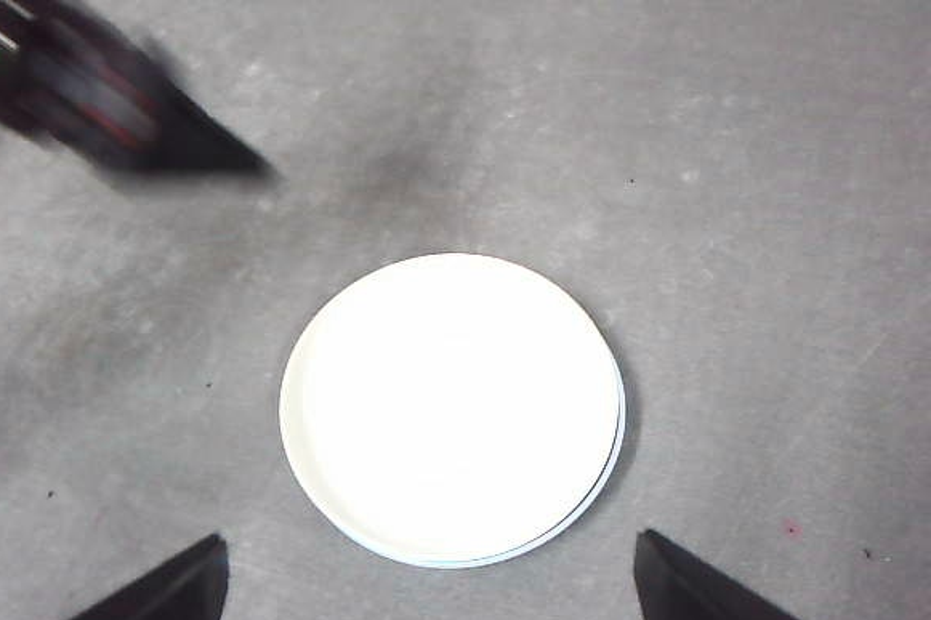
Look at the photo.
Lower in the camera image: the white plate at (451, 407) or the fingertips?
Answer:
The fingertips.
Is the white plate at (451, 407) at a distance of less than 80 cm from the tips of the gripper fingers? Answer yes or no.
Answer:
Yes.
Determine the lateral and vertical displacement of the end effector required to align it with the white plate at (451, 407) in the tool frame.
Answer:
Right by 1.3 cm, then down by 10.9 cm.
